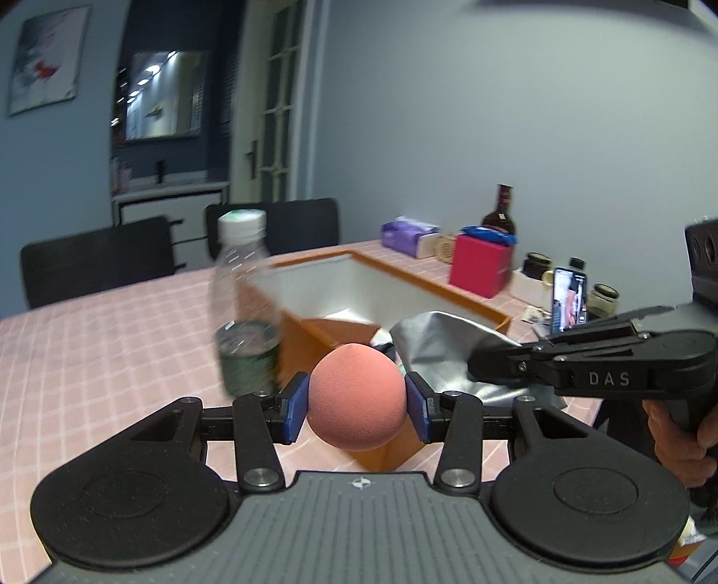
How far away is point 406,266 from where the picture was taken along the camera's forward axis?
846mm

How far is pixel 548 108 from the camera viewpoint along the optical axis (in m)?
0.603

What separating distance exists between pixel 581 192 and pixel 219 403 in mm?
791

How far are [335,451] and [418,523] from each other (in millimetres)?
281

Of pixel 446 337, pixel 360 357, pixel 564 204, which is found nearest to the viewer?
pixel 360 357

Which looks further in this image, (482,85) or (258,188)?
(258,188)

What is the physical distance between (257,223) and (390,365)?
0.492 feet

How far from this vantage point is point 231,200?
1.955 metres

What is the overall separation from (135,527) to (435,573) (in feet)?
0.159

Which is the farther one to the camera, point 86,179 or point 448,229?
point 86,179

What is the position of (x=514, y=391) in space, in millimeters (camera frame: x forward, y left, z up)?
(161, -81, -49)

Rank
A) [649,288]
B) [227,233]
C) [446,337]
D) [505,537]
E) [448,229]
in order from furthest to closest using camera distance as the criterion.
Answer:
[448,229]
[649,288]
[227,233]
[446,337]
[505,537]

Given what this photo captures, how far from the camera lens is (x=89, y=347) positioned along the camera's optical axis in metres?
0.387

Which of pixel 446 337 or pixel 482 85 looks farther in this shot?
pixel 482 85

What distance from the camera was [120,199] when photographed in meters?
1.501

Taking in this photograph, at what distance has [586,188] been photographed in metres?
0.598

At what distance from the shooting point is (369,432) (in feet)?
0.395

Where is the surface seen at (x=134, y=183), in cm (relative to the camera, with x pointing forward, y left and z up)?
(188.7, 161.1, 81.9)

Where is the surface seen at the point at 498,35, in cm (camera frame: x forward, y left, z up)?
(61.3, -35.5, 68.3)

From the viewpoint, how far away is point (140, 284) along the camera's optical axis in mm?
605

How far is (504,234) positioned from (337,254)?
39.9 cm

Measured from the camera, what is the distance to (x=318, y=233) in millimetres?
961

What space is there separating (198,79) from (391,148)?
1932 millimetres
